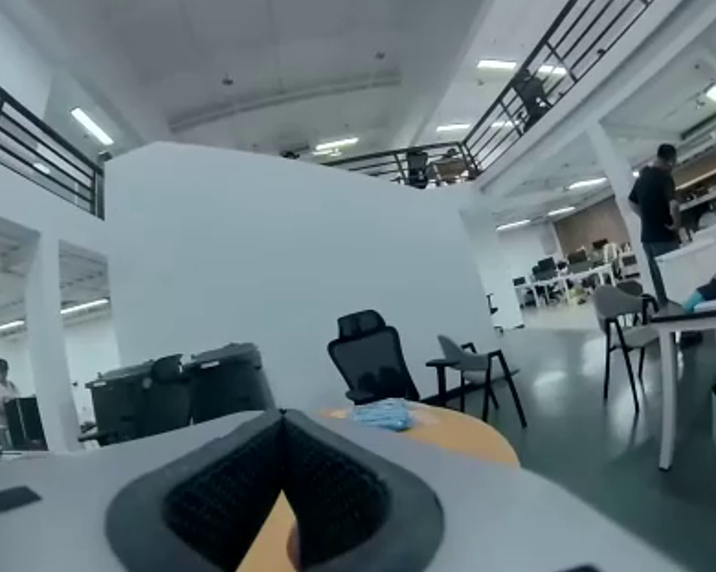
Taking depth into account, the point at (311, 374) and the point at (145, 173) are 2.68m apart.
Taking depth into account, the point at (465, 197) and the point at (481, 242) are 1.09m apart.
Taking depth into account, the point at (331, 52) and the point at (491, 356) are 5.05m apart.
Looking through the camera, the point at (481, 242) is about 5.06m away.
